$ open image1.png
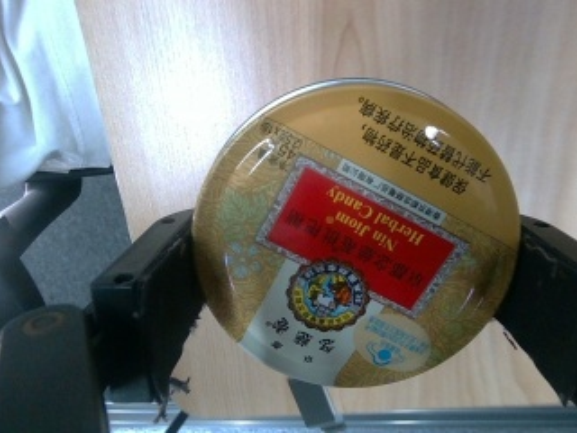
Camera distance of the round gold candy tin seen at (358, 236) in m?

about 0.078m

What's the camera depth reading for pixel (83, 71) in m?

about 0.242m

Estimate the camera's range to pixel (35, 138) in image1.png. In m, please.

about 0.269m

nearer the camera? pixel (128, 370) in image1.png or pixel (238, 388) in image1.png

pixel (128, 370) in image1.png

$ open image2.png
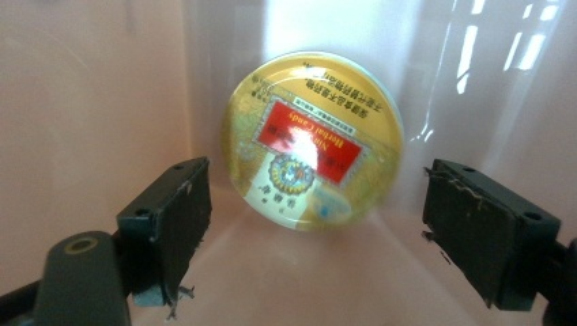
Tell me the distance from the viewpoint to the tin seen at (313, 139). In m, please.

about 0.111m

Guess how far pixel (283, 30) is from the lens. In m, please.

about 0.119m

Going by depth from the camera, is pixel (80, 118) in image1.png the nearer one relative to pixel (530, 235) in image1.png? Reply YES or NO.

NO

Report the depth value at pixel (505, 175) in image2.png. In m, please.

about 0.134m

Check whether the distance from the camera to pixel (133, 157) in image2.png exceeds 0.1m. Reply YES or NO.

YES

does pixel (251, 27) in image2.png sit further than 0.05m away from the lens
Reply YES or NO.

YES

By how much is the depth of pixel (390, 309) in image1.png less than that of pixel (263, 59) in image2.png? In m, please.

0.043m

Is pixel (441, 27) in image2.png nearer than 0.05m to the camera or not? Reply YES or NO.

NO

